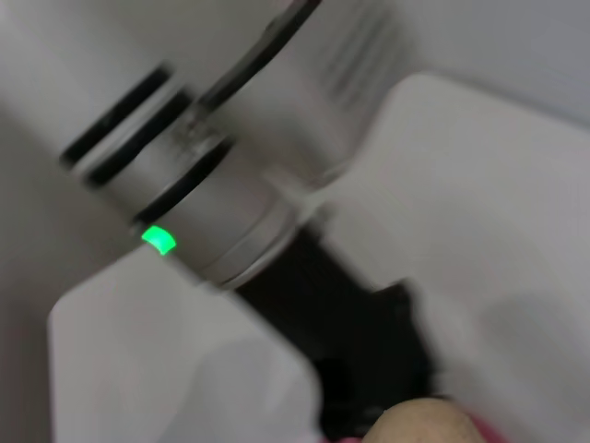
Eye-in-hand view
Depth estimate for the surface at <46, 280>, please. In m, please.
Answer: The depth is 1.260 m.
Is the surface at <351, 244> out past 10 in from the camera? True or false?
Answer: true
